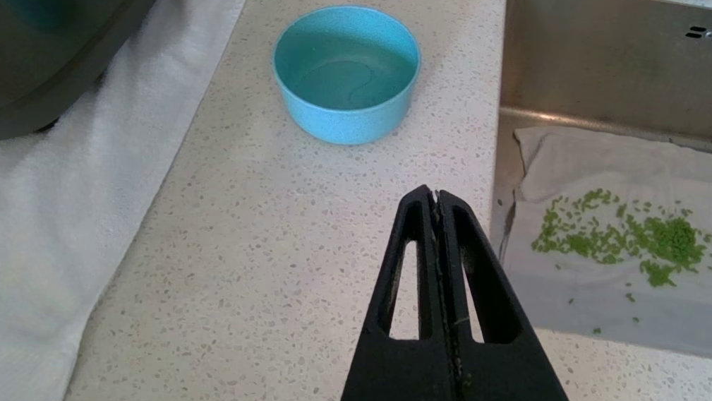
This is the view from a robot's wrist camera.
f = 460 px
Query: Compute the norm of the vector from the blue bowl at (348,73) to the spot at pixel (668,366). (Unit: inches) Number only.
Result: 12.9
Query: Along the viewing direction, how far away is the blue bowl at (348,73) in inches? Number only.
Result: 15.9
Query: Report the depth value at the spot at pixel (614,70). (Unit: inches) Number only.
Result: 22.8
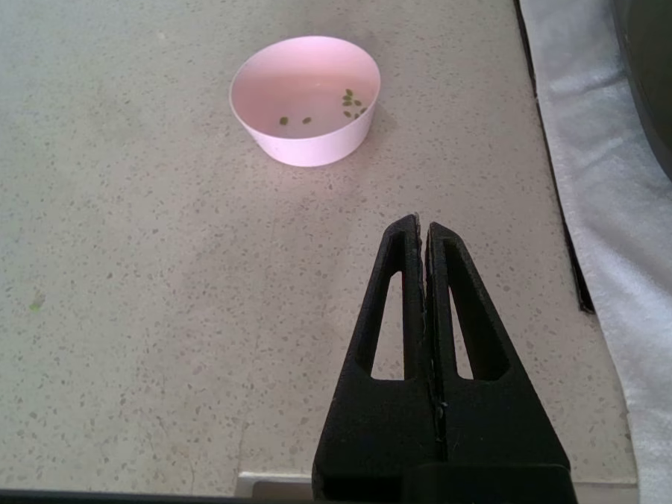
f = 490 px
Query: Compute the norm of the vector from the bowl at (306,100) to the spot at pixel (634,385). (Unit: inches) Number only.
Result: 12.7
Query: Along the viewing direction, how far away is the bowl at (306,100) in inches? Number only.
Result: 16.5
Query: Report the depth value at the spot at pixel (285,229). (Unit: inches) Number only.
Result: 14.0
